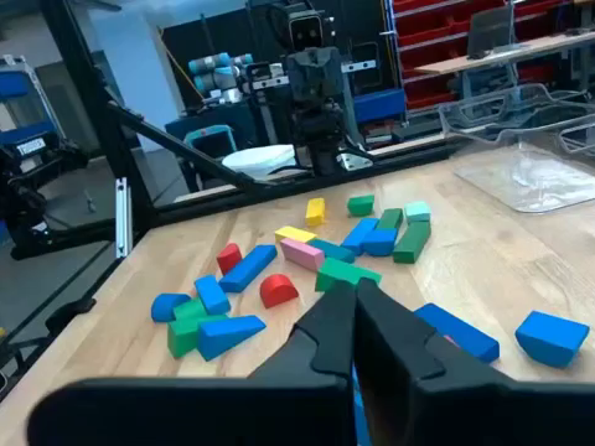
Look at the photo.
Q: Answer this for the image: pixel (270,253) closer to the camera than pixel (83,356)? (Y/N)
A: N.
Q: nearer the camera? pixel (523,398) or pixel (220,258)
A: Pixel (523,398).
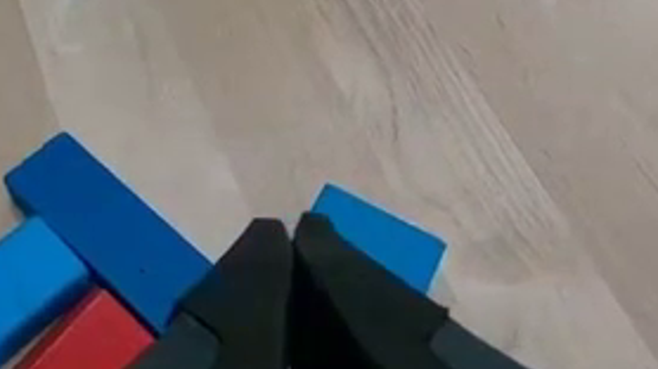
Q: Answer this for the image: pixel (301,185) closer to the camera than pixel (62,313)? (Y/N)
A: N.
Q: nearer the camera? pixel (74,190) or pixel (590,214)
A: Pixel (74,190).
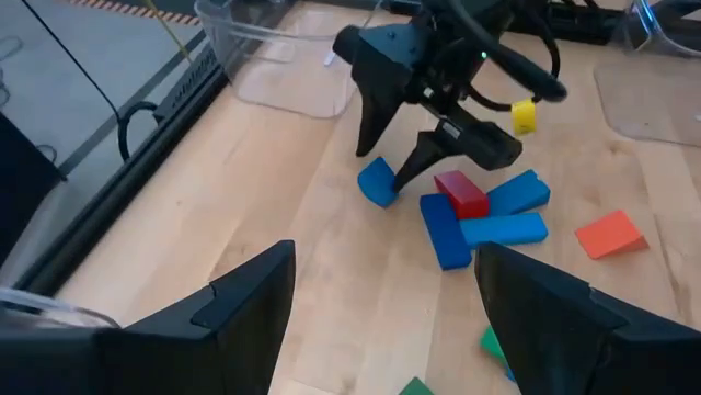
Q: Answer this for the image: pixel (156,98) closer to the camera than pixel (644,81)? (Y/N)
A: N.
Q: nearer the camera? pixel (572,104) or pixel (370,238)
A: Pixel (370,238).
